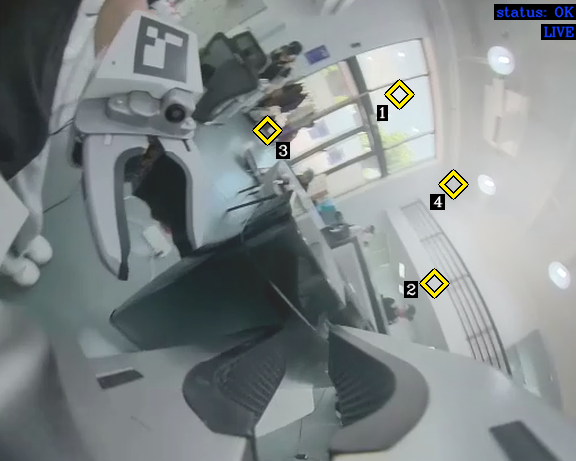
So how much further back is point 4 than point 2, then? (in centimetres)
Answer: 56 cm.
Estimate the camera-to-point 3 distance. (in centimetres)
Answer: 378 cm.
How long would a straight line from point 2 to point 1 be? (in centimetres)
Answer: 484 cm.
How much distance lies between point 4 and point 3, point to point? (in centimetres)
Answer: 559 cm.
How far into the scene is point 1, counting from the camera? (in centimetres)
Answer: 306 cm.
